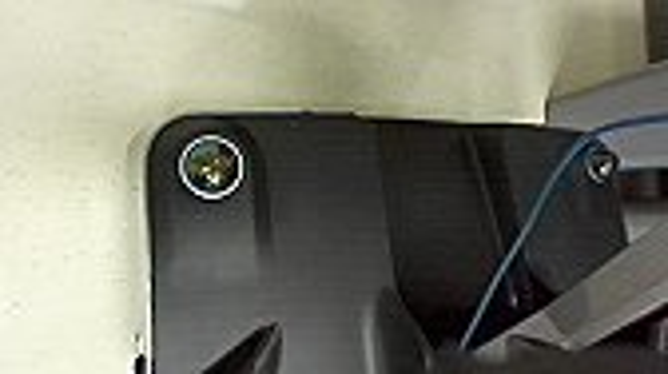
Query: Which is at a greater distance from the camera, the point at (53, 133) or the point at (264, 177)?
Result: It's the point at (53, 133).
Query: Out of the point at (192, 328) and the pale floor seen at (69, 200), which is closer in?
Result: The point at (192, 328) is nearer the lens.
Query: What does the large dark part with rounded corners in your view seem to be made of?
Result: Black plastic
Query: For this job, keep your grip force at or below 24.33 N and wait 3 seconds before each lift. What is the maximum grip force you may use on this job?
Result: The maximum grip force is 24.33 N.
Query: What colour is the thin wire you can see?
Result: Blue
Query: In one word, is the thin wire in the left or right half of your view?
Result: Right
